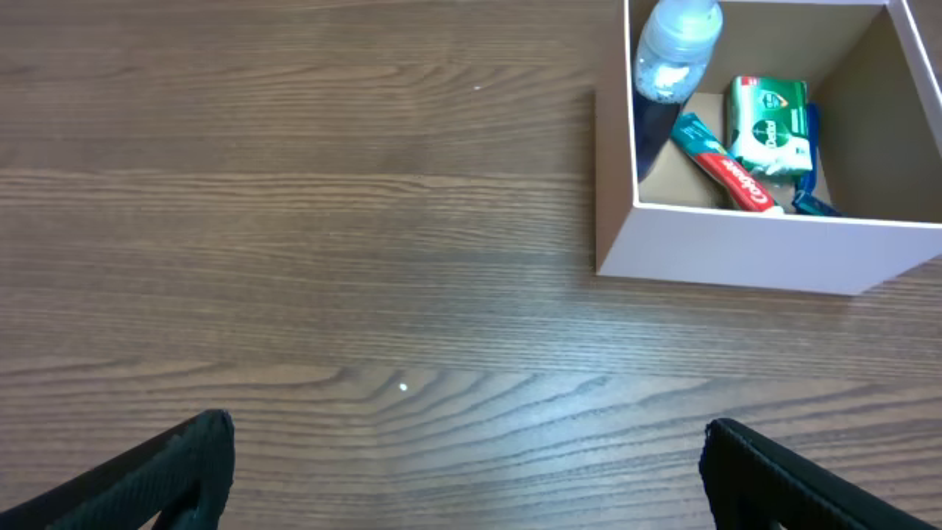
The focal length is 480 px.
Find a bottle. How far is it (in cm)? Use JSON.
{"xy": [685, 22], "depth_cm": 27.8}
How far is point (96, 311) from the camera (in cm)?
35.8
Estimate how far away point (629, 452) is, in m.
0.30
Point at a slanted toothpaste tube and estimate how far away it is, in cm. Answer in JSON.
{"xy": [692, 134], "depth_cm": 38.7}
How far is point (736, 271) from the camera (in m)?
0.32
